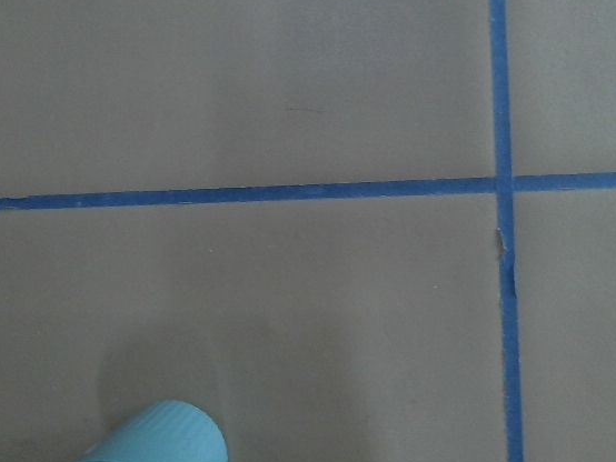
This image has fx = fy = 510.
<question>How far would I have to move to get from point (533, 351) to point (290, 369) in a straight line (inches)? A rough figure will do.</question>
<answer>~6 inches</answer>
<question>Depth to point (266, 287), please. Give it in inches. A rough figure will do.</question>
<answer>~14 inches</answer>
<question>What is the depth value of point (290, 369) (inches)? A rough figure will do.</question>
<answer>~14 inches</answer>
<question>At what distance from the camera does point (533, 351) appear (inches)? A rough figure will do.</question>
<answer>~13 inches</answer>
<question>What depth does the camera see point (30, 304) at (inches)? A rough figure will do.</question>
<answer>~14 inches</answer>
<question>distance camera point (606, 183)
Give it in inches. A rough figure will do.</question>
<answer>~13 inches</answer>
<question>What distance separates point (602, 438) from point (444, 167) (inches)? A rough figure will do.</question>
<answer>~8 inches</answer>
